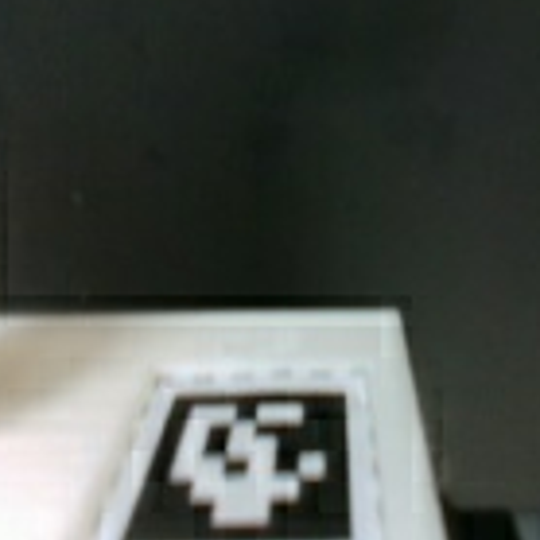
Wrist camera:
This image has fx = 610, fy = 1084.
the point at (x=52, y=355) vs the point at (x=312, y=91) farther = the point at (x=312, y=91)
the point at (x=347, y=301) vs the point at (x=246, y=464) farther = the point at (x=347, y=301)
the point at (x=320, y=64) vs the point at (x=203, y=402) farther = the point at (x=320, y=64)
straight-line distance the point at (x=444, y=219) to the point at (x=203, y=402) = 7.2 cm
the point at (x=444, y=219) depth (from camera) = 12.7 cm
